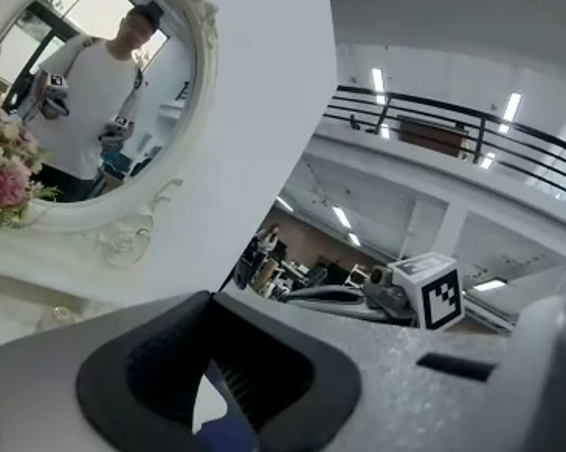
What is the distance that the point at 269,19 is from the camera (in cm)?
53.2

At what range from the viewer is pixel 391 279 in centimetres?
27.1

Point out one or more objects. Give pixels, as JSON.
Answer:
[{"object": "mirror", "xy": [92, 96]}]

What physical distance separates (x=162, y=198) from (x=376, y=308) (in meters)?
0.503

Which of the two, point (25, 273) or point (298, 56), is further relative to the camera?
point (298, 56)

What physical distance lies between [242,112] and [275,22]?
305 millimetres

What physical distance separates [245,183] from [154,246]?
1.265ft

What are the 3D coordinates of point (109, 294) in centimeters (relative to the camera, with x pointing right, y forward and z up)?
(-36.6, 42.4, -17.2)

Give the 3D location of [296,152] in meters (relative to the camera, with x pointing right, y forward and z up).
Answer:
(0.073, 1.055, 0.328)

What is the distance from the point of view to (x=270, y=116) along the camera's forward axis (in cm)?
75.3

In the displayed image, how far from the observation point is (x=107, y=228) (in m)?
0.445

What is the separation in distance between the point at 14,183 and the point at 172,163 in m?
0.363

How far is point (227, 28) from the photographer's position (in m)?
0.431

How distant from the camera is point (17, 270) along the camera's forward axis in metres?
0.247

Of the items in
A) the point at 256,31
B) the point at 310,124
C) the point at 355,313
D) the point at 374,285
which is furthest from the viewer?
the point at 310,124

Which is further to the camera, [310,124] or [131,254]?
[310,124]

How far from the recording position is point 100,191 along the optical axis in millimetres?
421

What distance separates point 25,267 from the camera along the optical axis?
0.268m
